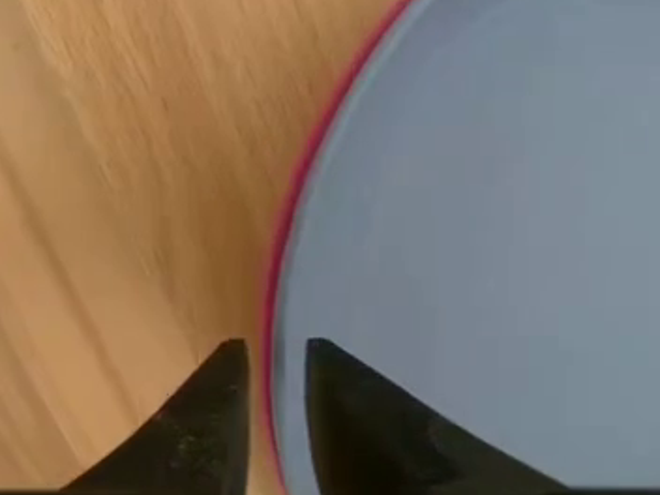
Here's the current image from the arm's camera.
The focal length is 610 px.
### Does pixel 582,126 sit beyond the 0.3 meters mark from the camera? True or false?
false

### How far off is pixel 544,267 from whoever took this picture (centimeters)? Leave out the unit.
17.7

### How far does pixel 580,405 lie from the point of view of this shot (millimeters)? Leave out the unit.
187

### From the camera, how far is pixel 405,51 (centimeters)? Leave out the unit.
15.1

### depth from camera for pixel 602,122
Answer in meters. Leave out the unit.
0.173

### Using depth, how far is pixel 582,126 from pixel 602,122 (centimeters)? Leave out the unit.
0.6

